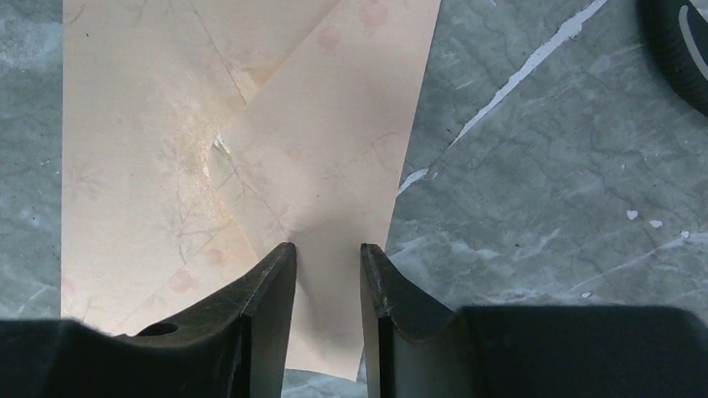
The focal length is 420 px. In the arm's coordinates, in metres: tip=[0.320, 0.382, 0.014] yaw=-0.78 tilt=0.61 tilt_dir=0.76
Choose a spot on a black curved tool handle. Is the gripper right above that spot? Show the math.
Black curved tool handle: at (700, 64)
Where the gripper would land: (328, 248)
Gap right in the picture ≈ 0.118 m
Gap up in the picture ≈ 0.064 m
Picture right, in the arm's axes = (cos(yaw), sin(yaw)) = (cos(-0.78), sin(-0.78)) = (0.711, -0.703)
Picture up, in the arm's axes = (-sin(yaw), cos(yaw)) = (0.703, 0.711)
Move = gap right * picture right + gap up * picture up = 0.118 * (0.711, -0.703) + 0.064 * (0.703, 0.711) = (0.129, -0.037) m
Goal = tip + move = (0.320, 0.382) + (0.129, -0.037) = (0.449, 0.345) m
Length of the move = sqrt(0.129^2 + (-0.037)^2) = 0.134 m
Lined up (within 0.02 m)? 0.134 >= 0.02, so no
